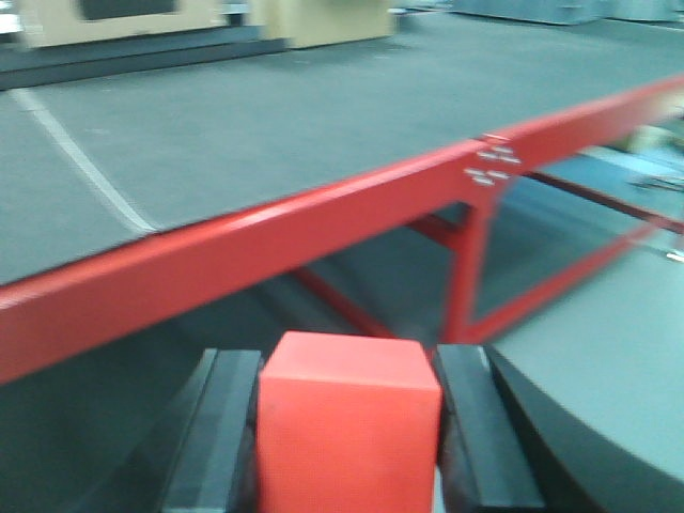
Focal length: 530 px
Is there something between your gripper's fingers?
Yes, there is.
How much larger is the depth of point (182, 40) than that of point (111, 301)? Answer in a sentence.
Measured from the camera, point (182, 40) sits behind point (111, 301) by 0.81m.
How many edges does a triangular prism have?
Nine edges.
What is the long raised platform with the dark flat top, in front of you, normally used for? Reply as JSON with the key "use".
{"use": "supporting things on its flat top"}
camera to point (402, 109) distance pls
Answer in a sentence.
Point (402, 109) appears at a camera distance of 1.12m.
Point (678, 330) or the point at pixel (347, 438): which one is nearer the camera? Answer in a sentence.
Out of point (678, 330) and the point at pixel (347, 438), closest to the camera is the point at pixel (347, 438).
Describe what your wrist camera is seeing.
A red block sits between two dark gripper fingers, in front of a long red-framed platform with a dark grey-green top and some beige and bluish objects on it.
